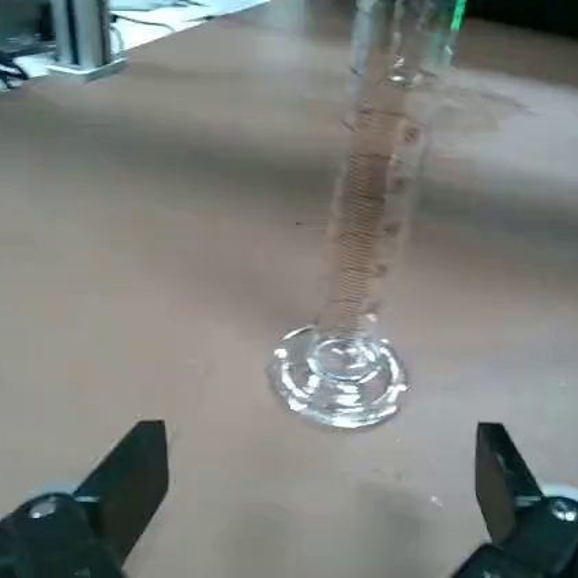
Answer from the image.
To grasp the upright graduated cylinder at pixel (x=364, y=224), the jaws have to slide right.
The up/down offset of the upright graduated cylinder at pixel (x=364, y=224) from the tool axis, in the tool frame, is 5.8 cm up.
The fingertips would draw even with the upright graduated cylinder at pixel (x=364, y=224) after a forward move of 3.7 cm.
